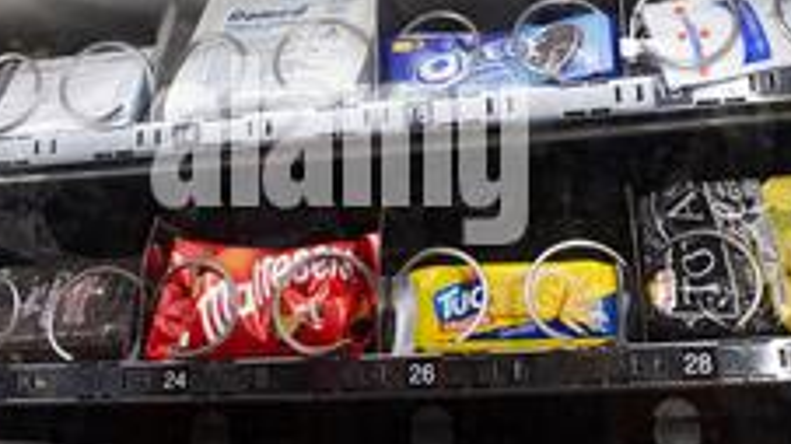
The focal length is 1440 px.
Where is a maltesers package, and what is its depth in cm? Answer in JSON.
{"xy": [253, 291], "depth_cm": 79.4}
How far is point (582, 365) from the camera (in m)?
0.66
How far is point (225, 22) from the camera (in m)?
0.84
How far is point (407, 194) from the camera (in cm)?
80.6
